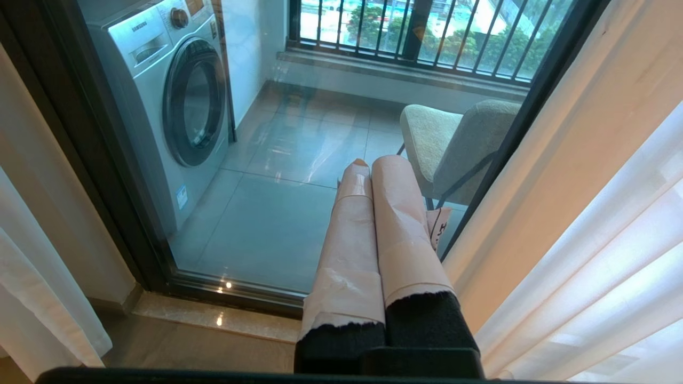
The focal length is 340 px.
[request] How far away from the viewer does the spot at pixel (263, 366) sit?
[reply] Depth: 43.9 inches.
